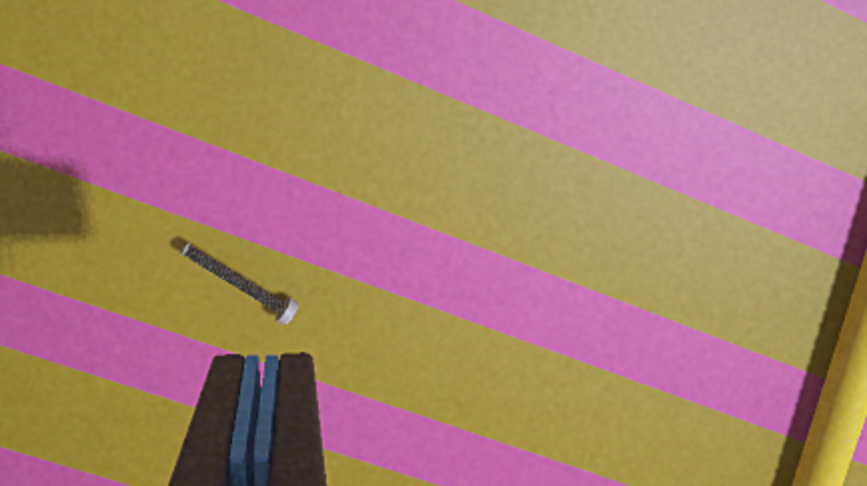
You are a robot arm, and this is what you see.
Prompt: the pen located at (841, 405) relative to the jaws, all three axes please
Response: right by 0.122 m / down by 0.041 m / forward by 0.053 m

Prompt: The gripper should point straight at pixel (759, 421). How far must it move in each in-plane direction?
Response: right by 0.110 m / down by 0.051 m

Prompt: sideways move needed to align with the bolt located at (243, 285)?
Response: left by 0.009 m

